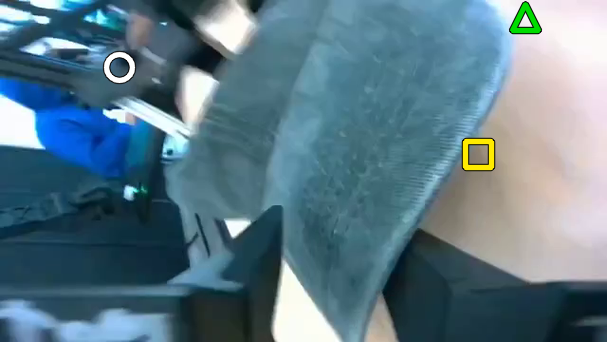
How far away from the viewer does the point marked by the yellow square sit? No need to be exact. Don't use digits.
Twelve centimetres.
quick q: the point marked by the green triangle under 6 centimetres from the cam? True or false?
False.
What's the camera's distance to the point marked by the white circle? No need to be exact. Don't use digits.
Eighteen centimetres.
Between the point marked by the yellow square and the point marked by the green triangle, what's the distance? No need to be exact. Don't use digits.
Five centimetres.
